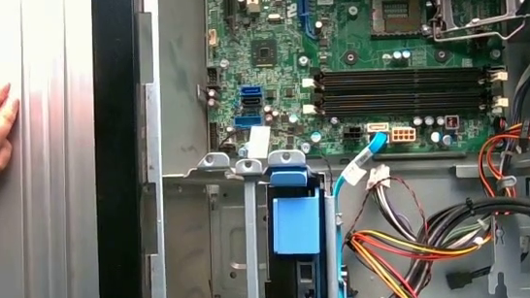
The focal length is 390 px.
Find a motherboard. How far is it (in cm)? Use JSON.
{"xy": [326, 54], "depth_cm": 32.3}
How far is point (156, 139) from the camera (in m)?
0.173
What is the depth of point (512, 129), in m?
0.291
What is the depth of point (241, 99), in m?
0.321
